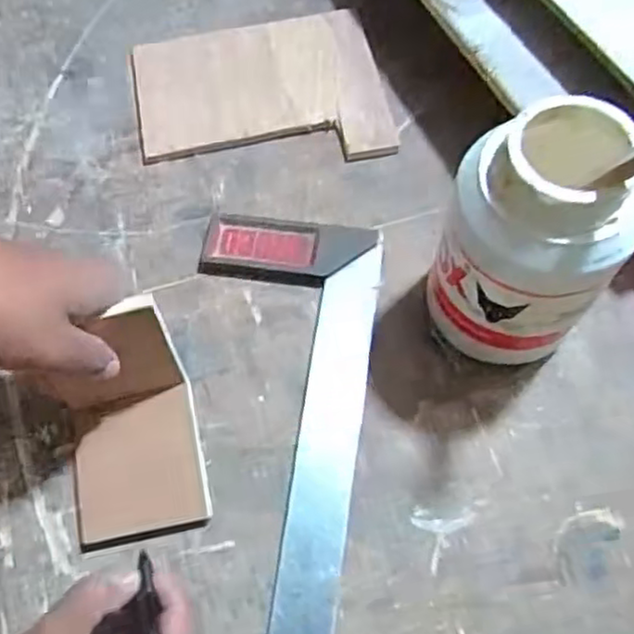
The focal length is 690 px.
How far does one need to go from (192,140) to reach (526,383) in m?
0.304

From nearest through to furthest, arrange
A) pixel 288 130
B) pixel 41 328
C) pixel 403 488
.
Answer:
pixel 41 328 < pixel 403 488 < pixel 288 130

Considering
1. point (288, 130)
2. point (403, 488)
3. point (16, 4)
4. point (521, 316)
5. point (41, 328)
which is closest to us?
point (41, 328)

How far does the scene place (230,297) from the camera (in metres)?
0.476

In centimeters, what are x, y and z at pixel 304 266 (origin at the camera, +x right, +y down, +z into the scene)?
(-0.9, -3.5, 47.7)

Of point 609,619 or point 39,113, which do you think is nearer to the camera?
point 609,619

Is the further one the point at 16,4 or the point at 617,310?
the point at 16,4

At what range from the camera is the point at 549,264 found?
33.5 cm

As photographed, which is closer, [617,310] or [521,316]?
[521,316]

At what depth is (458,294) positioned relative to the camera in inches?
15.65

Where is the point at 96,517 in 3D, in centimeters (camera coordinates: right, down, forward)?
(-13.2, 12.0, 40.2)

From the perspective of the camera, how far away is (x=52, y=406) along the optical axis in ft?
1.443

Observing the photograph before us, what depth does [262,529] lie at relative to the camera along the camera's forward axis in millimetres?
405

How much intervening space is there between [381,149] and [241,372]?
0.665 ft

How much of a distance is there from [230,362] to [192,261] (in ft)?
0.276

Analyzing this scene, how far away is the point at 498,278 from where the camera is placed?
14.04 inches

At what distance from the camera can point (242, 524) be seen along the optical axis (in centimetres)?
40.7

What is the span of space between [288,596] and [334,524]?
4.9cm

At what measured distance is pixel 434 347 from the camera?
0.452m

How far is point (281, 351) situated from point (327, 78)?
0.227 m

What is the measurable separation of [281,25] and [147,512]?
0.401 metres

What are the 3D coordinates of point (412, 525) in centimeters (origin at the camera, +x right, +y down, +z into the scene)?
(5.7, 12.5, 41.0)

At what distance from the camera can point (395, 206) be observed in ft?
1.669
